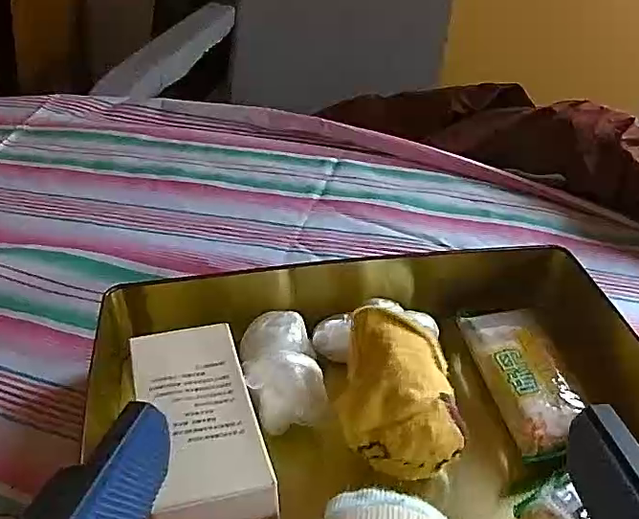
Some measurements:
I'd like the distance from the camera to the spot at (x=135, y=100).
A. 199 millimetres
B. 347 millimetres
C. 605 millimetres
C
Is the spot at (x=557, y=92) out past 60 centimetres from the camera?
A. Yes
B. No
A
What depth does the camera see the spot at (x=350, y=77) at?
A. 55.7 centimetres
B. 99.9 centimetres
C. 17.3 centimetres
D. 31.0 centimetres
B
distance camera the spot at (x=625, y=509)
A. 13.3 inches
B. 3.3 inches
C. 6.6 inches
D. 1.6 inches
B
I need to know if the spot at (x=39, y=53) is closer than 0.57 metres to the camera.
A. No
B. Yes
A
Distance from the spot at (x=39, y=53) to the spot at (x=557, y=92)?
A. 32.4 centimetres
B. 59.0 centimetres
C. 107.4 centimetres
C
